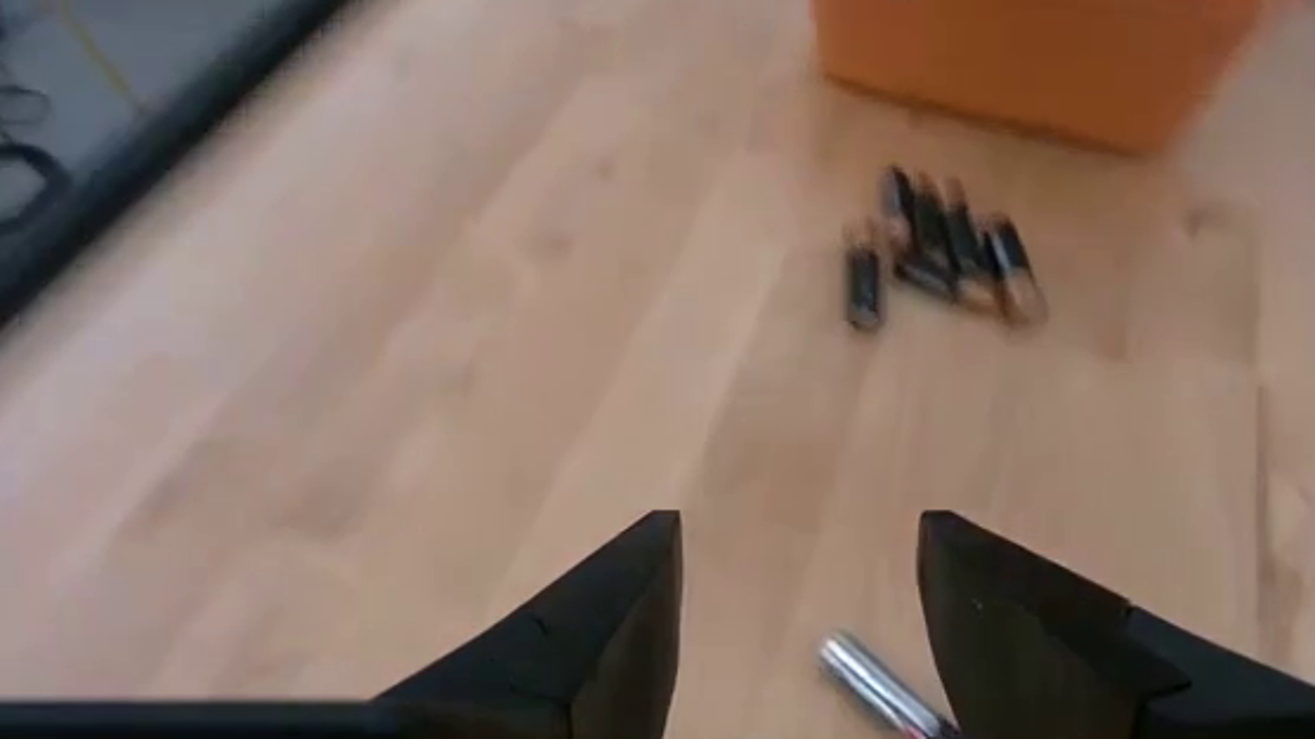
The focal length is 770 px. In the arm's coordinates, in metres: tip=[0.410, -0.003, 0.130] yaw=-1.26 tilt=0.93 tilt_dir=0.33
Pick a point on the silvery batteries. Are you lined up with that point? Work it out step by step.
Silvery batteries: at (879, 700)
Going straight down, the gripper lands at: (790, 737)
Gap right in the image ≈ 0.027 m
Gap up in the image ≈ 0.009 m
Image right, in the arm's axes = (cos(yaw), sin(yaw)) = (cos(-1.26), sin(-1.26)) = (0.306, -0.952)
Image up, in the arm's axes = (-sin(yaw), cos(yaw)) = (0.952, 0.306)
Move = gap right × image right + gap up × image up = 0.027 × (0.306, -0.952) + 0.009 × (0.952, 0.306) = (0.017, -0.023) m
New position = tip + move = (0.410, -0.003) + (0.017, -0.023) = (0.427, -0.026) m
Length of the move = √(0.017² + (-0.023)²) = 0.029 m
Lined up (within 0.02 m)? 0.029 ≥ 0.02, so no
